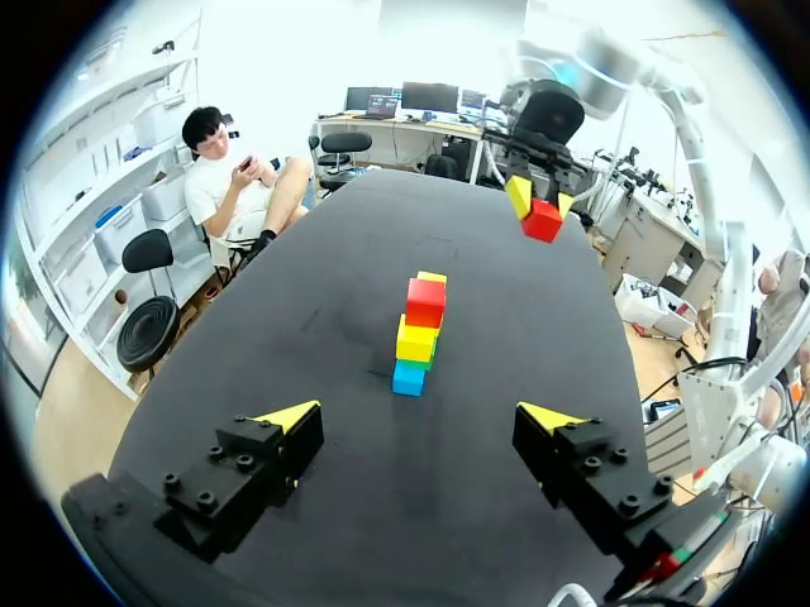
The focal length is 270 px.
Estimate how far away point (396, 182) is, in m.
0.696
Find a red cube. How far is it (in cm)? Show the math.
Pixel: (425, 304)
Endpoints: (423, 327), (428, 281)
Size in the image = √((428 − 423)² + (327 − 281)²) = 46 px
Physical size ≈ 3.8 cm
Depth = focal length × physical size / size in the image = 270 × 3.8 / 46 = 22.3 cm
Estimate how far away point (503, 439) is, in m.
0.250
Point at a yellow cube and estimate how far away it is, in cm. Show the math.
Pixel: (414, 340)
Endpoints: (398, 336), (433, 342)
Size in the image = √((433 − 398)² + (342 − 336)²) = 36 px
Physical size ≈ 2.9 cm
Depth = focal length × physical size / size in the image = 270 × 2.9 / 36 = 21.8 cm
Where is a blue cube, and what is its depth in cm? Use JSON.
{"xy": [409, 378], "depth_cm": 26.0}
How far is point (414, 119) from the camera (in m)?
2.096
